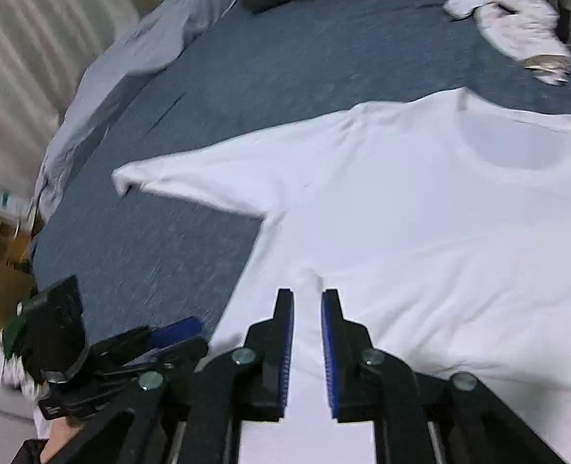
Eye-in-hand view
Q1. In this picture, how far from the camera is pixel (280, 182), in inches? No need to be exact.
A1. 15 inches.

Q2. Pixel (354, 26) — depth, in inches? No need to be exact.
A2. 20 inches.

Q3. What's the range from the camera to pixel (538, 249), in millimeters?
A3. 206 millimeters.

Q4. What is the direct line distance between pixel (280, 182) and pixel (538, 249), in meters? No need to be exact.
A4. 0.31 meters.

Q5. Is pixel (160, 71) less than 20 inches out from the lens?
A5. No.

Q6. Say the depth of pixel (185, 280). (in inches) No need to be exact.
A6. 16 inches.

